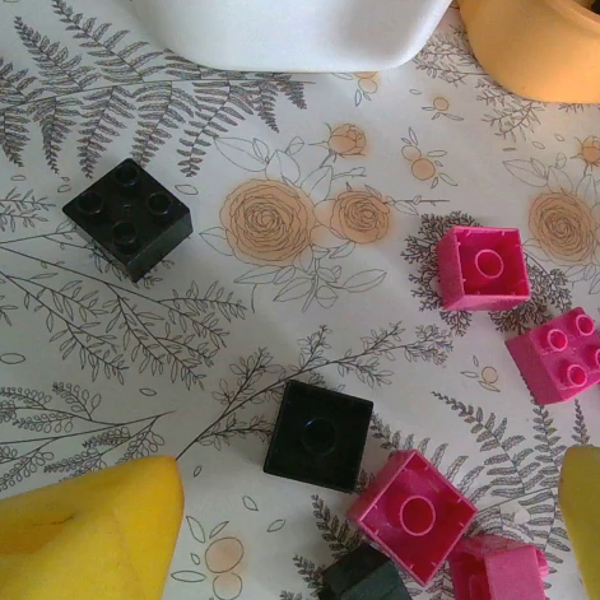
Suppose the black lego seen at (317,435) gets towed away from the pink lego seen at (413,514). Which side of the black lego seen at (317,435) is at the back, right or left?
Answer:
right
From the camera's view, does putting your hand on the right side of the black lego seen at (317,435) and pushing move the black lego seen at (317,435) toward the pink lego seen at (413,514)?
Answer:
no
